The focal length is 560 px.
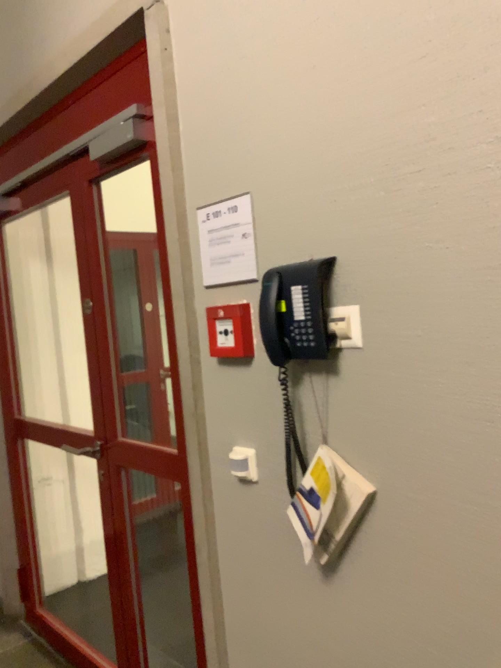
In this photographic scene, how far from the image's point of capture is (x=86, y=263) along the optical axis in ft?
6.78

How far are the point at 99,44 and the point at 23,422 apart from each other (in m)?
1.79

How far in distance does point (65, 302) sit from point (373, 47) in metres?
2.57

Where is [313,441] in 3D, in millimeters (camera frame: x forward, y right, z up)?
(1255, 143, -256)

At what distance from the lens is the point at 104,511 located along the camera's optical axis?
2.07m

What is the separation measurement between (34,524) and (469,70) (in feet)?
9.77

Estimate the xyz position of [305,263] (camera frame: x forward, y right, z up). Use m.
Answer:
(1.18, 0.12, 0.13)

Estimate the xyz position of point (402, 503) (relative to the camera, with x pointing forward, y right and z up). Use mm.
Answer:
(1108, 302, -350)

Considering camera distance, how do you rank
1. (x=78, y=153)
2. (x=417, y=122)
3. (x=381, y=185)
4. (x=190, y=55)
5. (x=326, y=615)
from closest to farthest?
(x=417, y=122) < (x=381, y=185) < (x=326, y=615) < (x=190, y=55) < (x=78, y=153)

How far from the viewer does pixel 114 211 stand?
418cm

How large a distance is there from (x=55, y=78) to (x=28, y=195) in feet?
2.03

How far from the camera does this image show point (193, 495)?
1717mm

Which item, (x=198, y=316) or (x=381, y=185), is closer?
(x=381, y=185)

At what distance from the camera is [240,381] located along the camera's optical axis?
56.9 inches

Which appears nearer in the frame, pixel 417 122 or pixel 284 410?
pixel 417 122

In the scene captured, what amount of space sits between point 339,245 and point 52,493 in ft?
8.75

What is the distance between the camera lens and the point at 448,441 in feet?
3.35

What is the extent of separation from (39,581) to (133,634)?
1.13 meters

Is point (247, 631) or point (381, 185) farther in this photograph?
point (247, 631)

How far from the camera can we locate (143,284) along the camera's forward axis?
3.80 metres

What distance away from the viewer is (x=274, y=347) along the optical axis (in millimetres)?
1238

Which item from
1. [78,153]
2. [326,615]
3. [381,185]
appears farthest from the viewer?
[78,153]

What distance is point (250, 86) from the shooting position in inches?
51.9
